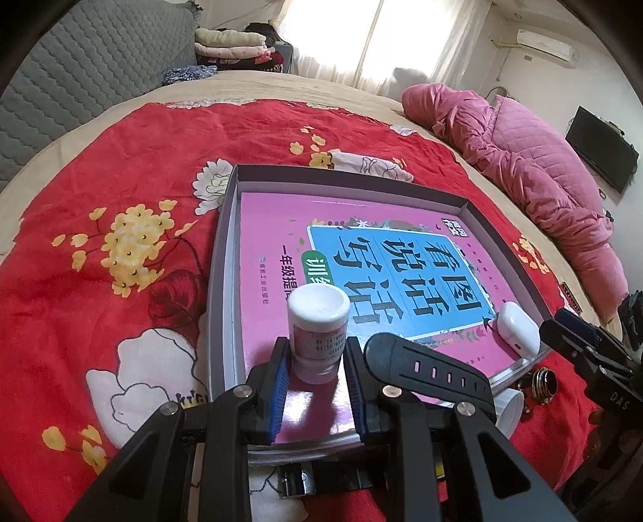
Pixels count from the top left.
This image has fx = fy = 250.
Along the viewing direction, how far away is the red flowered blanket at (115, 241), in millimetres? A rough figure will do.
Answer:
Approximately 143 mm
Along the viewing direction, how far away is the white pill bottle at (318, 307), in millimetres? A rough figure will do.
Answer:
Approximately 100 mm
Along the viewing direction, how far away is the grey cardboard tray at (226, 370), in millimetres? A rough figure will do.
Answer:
Approximately 108 mm
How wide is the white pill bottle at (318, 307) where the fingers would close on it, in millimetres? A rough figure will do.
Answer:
Approximately 24 mm
